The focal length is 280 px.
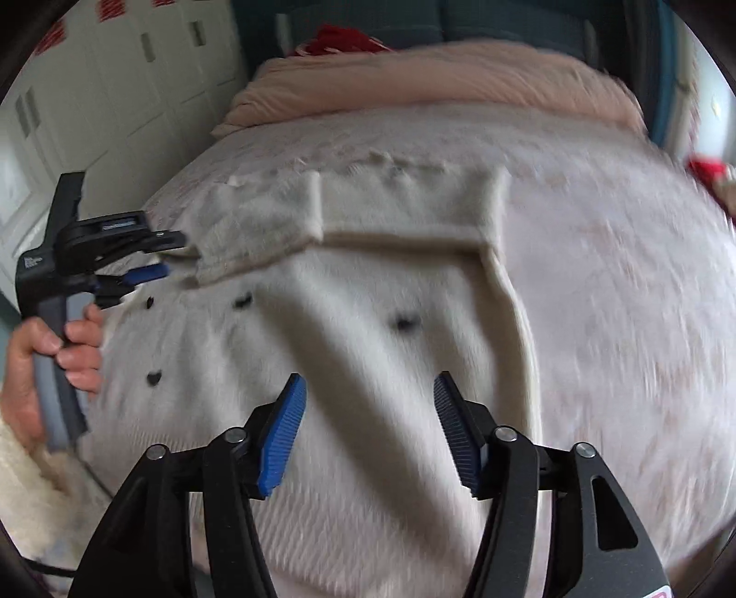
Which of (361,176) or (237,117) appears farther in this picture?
(237,117)

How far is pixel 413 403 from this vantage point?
0.626ft

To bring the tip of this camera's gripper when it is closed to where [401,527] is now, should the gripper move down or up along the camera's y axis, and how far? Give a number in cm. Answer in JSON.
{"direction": "down", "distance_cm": 9.7}

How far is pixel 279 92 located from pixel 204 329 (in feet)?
2.94

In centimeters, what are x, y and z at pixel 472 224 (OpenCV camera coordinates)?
(10.6, -8.9, 27.1)

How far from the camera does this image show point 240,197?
0.42 metres

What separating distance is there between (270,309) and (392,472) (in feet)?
0.57

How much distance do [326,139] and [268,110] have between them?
1.400 feet

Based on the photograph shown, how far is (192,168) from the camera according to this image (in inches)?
25.85

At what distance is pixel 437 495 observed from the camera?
149mm

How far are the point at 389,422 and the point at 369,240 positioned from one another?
18.0 cm

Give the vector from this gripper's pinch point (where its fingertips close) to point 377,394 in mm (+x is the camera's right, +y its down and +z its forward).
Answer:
(5, 20, 61)

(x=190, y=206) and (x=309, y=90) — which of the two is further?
(x=309, y=90)

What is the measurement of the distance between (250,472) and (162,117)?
1.71m

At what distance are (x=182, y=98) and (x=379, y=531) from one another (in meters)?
1.89

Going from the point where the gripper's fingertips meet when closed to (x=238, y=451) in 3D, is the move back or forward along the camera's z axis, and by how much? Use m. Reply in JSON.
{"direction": "back", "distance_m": 0.063}

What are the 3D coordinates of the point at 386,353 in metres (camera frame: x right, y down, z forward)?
(0.012, 0.031, 0.209)

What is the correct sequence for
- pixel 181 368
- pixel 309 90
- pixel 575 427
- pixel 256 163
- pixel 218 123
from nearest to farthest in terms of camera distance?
pixel 575 427, pixel 181 368, pixel 256 163, pixel 309 90, pixel 218 123

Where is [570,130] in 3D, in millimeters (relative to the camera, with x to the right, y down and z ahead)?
(581, -521, 545)

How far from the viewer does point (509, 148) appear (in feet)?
1.44

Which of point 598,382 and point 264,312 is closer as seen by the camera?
point 598,382

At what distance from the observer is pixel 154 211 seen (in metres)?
0.51

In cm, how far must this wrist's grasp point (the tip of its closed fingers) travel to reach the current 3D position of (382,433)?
6.4

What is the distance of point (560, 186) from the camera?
1.132 ft

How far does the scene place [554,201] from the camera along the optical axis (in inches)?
12.62

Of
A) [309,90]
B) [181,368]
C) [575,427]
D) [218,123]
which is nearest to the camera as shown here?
[575,427]

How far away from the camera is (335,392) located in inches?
7.66
